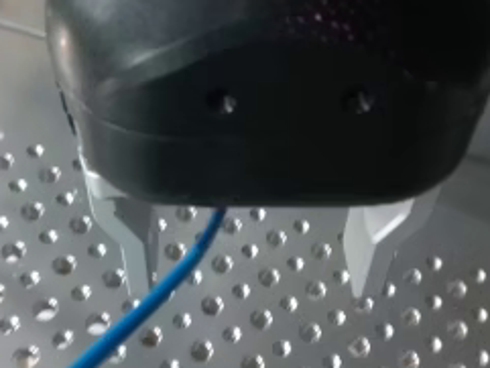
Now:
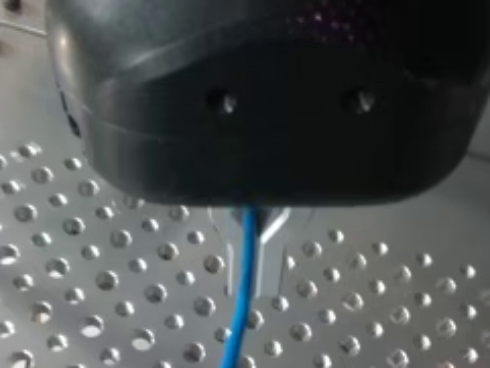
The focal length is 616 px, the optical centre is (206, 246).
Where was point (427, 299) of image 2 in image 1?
[394, 291]
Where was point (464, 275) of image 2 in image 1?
[432, 268]
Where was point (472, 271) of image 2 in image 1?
[440, 264]
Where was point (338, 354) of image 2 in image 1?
[301, 344]
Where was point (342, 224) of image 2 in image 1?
[308, 215]
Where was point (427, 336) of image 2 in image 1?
[393, 327]
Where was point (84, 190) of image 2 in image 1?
[47, 178]
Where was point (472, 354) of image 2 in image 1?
[439, 346]
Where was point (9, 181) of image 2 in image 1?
out of view
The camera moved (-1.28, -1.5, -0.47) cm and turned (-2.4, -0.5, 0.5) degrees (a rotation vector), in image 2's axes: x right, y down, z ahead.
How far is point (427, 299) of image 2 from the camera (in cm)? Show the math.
Same point in image 1: (394, 291)
Lens distortion: small
Without the rotation = (394, 291) rotated by (2.4, 0.5, -0.5) degrees = (400, 264)
Shift in y = 264 - 299 = -35 px
Pixels from centre = 264 - 246 = 18 px
Depth = (focal length * move down - pixels from centre * move ahead) / shift = (616 * (-1.5) - 18 * (-0.47)) / (-35) = (-924 - (-8.46)) / (-35) = -915.54 / (-35) = 26.2 cm
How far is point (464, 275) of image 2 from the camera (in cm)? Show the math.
Same point in image 1: (432, 268)
Lens distortion: small
Without the rotation = (432, 268) rotated by (2.4, 0.5, -0.5) degrees = (438, 240)
Shift in y = 240 - 275 = -35 px
Pixels from centre = 240 - 246 = -6 px
Depth = (focal length * move down - pixels from centre * move ahead) / shift = (616 * (-1.5) - (-6) * (-0.47)) / (-35) = (-924 - 2.82) / (-35) = -926.82 / (-35) = 26.5 cm
